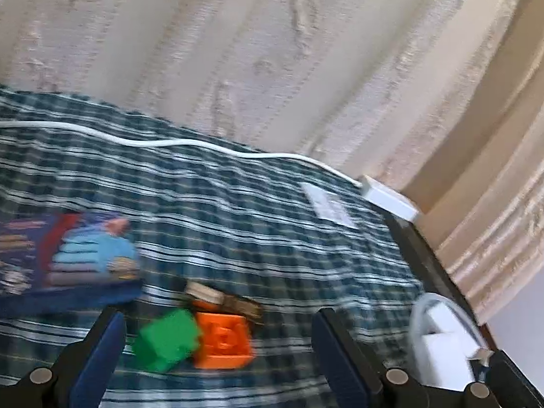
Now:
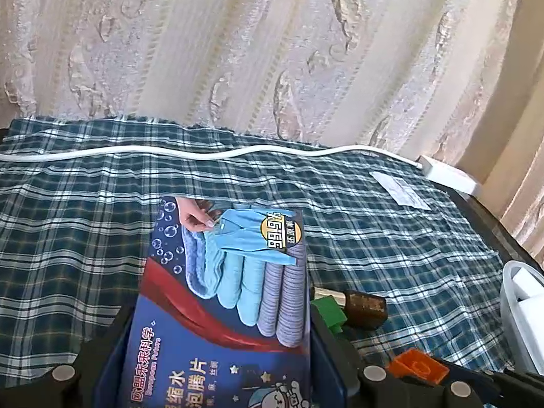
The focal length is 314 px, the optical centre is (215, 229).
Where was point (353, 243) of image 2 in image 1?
[254, 247]
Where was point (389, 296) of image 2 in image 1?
[276, 304]
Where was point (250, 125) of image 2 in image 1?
[187, 118]
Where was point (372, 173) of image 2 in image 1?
[302, 183]
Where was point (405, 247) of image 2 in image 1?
[312, 260]
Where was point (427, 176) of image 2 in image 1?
[364, 195]
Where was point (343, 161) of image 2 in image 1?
[274, 167]
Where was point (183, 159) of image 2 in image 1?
[110, 142]
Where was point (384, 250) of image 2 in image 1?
[286, 259]
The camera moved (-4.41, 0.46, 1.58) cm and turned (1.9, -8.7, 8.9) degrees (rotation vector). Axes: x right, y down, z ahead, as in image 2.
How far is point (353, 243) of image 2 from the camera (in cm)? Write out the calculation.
Same point in image 1: (254, 247)
Lens distortion: too large to triangulate
Depth by eye ≈ 27.1 cm
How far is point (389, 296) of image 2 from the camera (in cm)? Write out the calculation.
Same point in image 1: (276, 304)
Lens distortion: too large to triangulate
Depth by eye ≈ 22.9 cm
